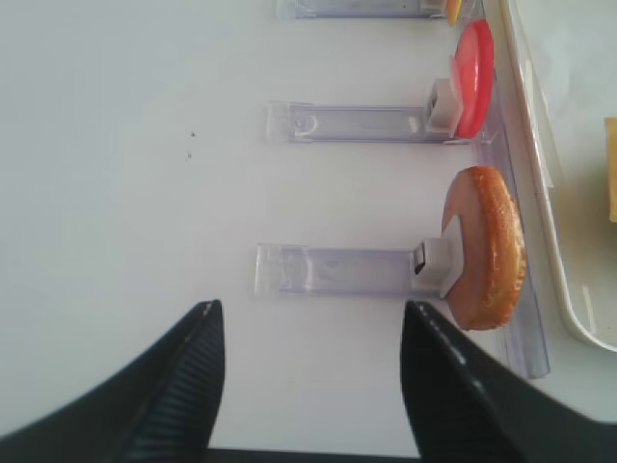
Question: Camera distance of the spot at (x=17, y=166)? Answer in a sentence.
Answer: I'd say 14.7 inches.

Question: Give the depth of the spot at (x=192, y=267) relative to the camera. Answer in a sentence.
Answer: That's 13.1 inches.

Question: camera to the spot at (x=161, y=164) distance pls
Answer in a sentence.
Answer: The camera is 14.7 inches from the spot at (x=161, y=164).

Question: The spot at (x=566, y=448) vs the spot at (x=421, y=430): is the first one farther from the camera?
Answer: No.

